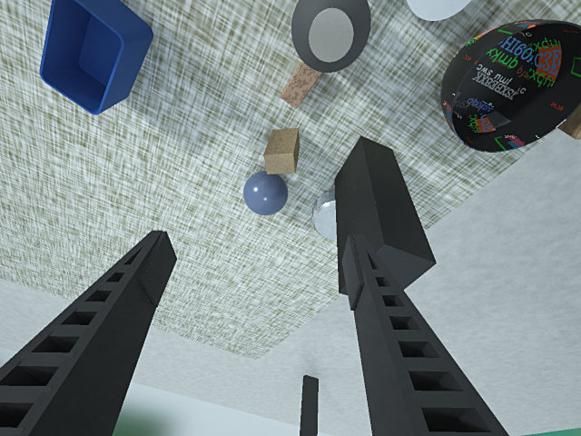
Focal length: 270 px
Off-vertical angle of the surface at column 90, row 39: 89°
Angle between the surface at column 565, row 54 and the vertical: 9°
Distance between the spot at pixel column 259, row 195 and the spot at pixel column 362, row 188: 14.3 cm
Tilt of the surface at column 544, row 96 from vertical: 10°
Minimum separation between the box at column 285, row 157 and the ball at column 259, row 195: 2.5 cm
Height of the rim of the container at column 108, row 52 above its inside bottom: 5.8 cm
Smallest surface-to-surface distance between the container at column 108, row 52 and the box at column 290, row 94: 15.8 cm
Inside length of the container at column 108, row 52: 10.1 cm
